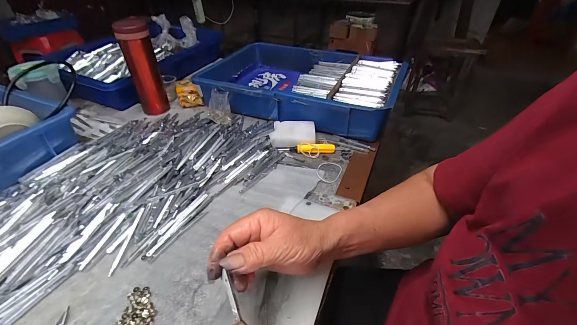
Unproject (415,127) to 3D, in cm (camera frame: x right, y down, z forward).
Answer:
(72.2, -19.7, 154.7)

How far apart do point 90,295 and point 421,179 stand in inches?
16.21

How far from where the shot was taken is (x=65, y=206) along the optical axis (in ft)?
1.199

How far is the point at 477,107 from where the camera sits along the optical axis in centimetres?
159.5

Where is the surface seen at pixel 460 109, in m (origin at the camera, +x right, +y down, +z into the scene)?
(1.012, -0.310, 1.602)

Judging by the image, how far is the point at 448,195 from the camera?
0.960 feet

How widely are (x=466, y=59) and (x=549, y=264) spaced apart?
1.698 metres

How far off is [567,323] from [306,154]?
377 millimetres

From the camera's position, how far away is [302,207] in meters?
0.391

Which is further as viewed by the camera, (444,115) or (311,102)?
(444,115)

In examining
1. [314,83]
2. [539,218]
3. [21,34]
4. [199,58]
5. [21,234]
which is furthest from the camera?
[21,34]

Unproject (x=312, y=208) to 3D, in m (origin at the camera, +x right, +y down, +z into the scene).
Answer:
(0.035, 0.066, 0.393)

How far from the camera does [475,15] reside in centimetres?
148.6

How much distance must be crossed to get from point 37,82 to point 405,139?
152.4 centimetres

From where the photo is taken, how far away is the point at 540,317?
0.173 m

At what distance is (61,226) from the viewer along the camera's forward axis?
0.340m

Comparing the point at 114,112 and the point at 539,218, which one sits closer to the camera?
the point at 539,218

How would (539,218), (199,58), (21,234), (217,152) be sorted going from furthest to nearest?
(199,58), (217,152), (21,234), (539,218)

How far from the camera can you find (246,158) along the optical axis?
46.4 centimetres

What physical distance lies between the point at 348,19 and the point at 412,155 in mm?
820

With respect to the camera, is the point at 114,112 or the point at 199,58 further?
the point at 199,58

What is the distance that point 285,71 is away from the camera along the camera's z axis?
2.523ft

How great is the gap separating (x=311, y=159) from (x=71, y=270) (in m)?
0.363
